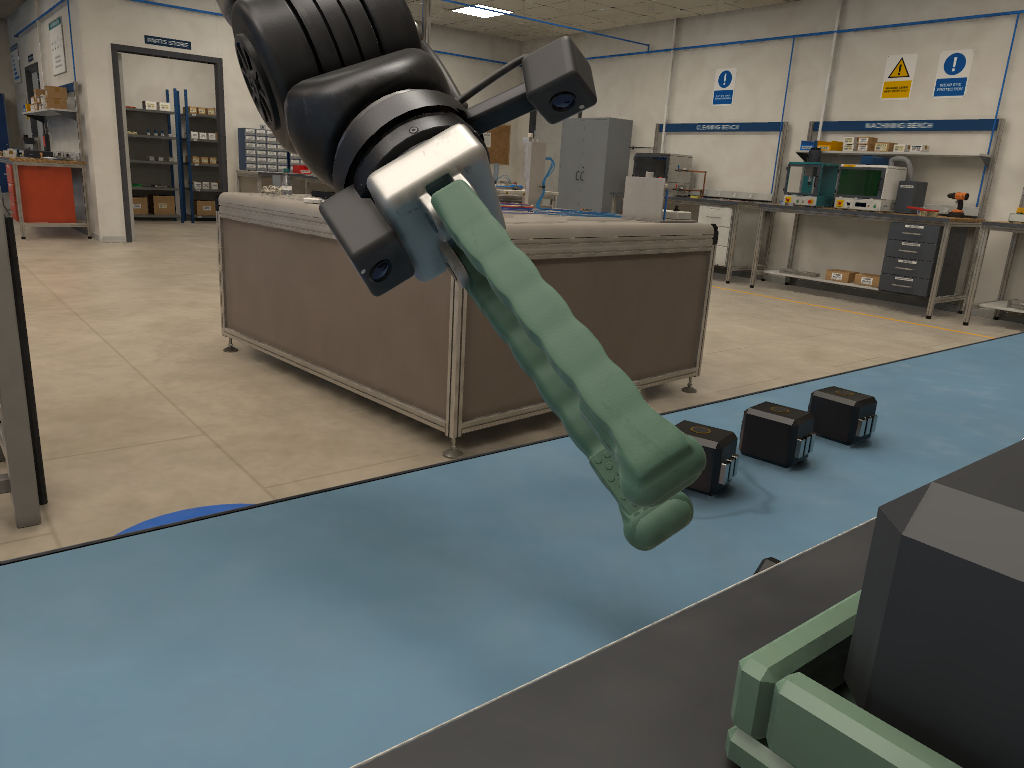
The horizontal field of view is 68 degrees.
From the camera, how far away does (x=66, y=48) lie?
8.894 metres

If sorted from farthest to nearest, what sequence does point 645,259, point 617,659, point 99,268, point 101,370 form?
point 99,268, point 101,370, point 645,259, point 617,659

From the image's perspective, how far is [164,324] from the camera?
4753mm

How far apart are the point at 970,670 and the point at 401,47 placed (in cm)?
34.0

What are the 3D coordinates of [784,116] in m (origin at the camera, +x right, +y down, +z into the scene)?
(3.012, -2.956, 8.341)

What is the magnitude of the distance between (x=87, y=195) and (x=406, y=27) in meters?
9.999

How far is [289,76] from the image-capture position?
1.094 feet

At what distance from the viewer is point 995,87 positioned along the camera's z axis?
265.14 inches

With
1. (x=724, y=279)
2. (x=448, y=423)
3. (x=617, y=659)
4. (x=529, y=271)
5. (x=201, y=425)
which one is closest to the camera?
(x=617, y=659)

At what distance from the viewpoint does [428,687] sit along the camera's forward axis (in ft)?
0.830

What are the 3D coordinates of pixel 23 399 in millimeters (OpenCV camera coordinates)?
(-1331, 42, 2056)

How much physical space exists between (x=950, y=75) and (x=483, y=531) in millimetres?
8324

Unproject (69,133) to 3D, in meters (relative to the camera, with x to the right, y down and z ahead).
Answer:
(-5.511, -3.120, 9.398)

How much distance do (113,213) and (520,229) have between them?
24.894 ft

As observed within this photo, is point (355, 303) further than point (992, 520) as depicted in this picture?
Yes

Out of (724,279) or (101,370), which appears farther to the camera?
(724,279)

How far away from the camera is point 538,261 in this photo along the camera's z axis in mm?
2920

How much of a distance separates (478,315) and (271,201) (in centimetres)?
142.8

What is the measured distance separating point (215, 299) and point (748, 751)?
6045mm

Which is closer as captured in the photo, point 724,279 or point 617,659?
point 617,659

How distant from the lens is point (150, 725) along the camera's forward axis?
0.229 m

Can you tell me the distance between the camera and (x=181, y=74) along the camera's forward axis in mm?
11525

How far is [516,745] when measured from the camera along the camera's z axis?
113mm
